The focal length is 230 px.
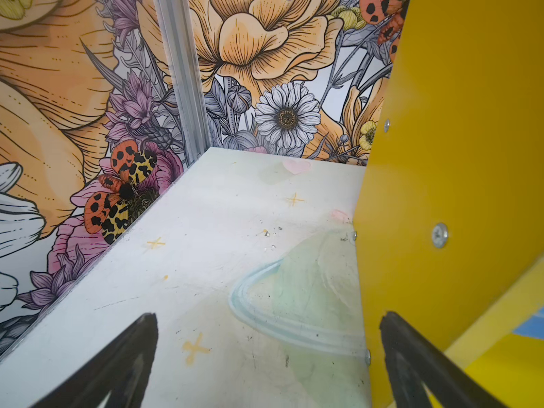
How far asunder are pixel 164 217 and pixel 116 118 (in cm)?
14.7

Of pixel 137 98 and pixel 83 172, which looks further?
pixel 137 98

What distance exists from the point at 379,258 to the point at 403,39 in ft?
0.547

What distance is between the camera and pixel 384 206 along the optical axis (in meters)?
0.187

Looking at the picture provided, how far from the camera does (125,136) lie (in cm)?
33.7

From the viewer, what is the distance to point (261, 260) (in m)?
0.267

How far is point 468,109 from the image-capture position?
0.314 feet

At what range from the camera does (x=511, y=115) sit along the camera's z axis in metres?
0.074

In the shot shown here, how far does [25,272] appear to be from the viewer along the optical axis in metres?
0.242

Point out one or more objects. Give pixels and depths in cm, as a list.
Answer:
- bare table (206, 247): 28.2 cm

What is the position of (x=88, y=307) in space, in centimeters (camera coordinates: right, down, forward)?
(-18.0, 9.5, 22.6)

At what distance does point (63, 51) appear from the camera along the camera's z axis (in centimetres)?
24.2

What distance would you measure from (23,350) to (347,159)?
0.490 metres

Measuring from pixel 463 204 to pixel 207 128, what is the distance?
1.584ft

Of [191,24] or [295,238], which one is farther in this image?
[191,24]

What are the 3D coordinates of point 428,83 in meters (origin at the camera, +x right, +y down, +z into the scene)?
(0.092, -0.066, 0.133)

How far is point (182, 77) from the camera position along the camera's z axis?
16.31 inches
